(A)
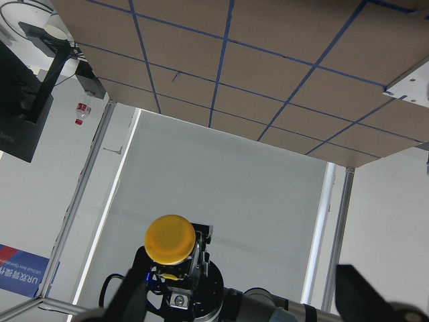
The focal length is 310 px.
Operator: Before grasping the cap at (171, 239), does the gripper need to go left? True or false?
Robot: True
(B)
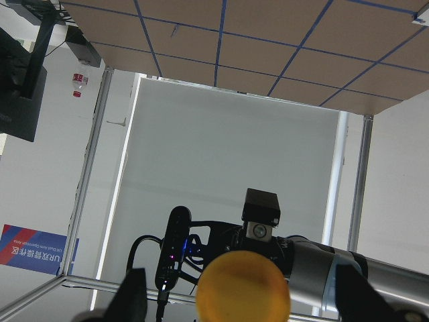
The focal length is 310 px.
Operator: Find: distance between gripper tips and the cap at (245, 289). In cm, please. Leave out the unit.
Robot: 2.4
